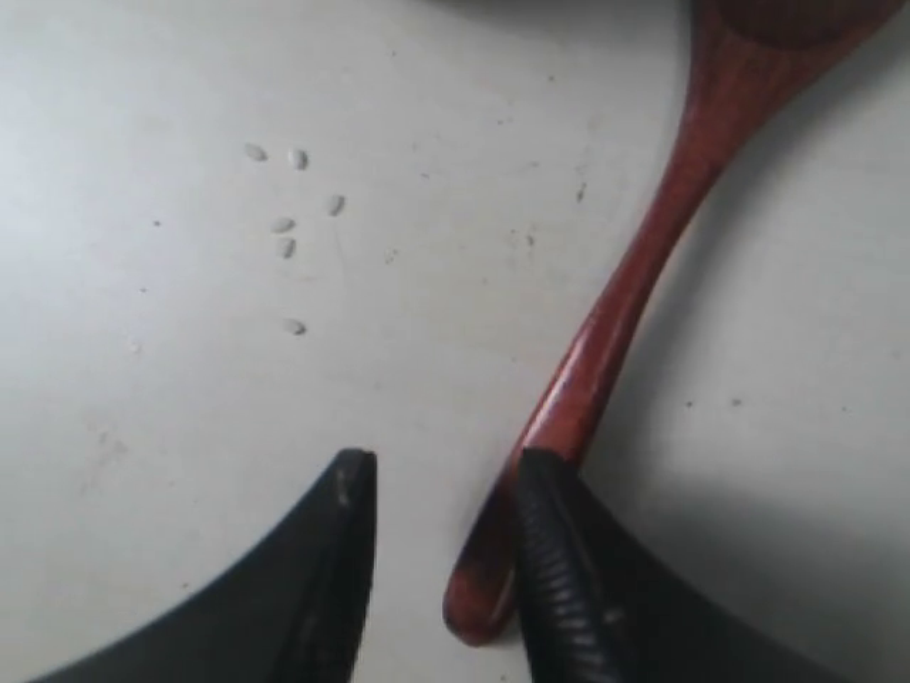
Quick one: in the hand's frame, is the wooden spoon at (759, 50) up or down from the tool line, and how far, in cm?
Up by 7.1 cm
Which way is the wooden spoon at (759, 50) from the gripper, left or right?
Right
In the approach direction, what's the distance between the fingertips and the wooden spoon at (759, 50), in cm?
3.7 cm
